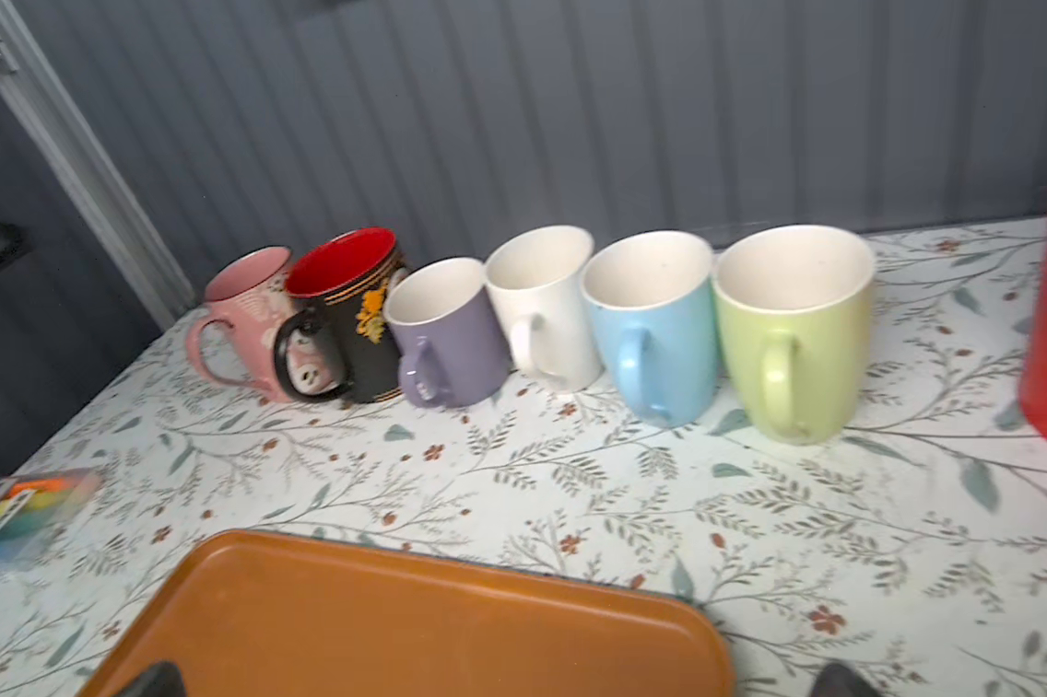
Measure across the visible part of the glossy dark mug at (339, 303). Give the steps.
Physical size ≈ 14.6 cm
Edge pixels: (335, 399), (343, 233)
Size in pixels = √((343 - 335)² + (399 - 233)²) = 166 px
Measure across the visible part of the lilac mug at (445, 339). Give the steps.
Physical size ≈ 11.7 cm
Edge pixels: (424, 267), (465, 405)
Size in pixels = √((465 - 424)² + (405 - 267)²) = 144 px
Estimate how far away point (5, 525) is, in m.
0.556
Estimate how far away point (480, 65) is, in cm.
57.9
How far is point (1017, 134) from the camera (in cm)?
47.0
